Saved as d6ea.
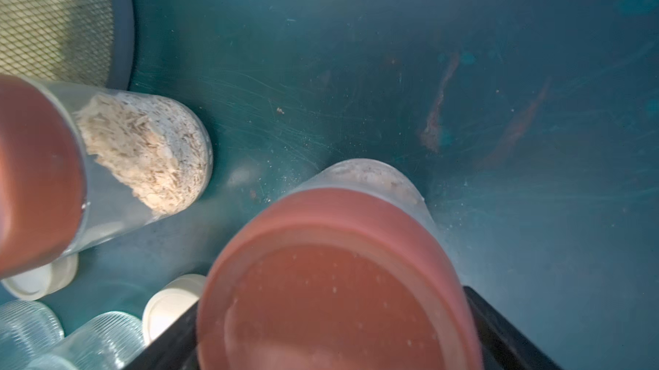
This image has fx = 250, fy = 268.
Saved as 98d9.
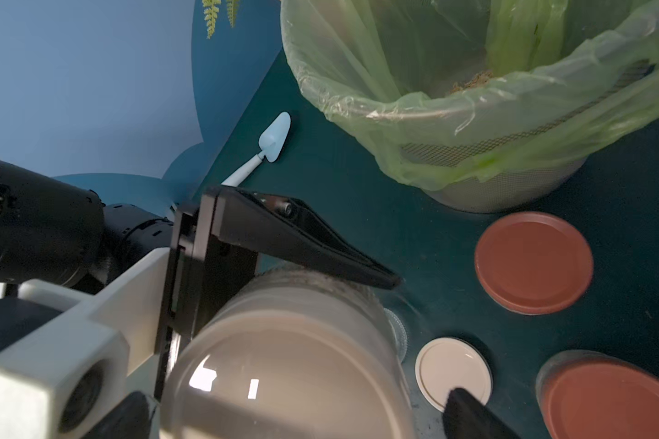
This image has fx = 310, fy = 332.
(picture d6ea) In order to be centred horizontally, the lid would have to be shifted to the right.
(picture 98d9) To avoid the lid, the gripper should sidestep left.
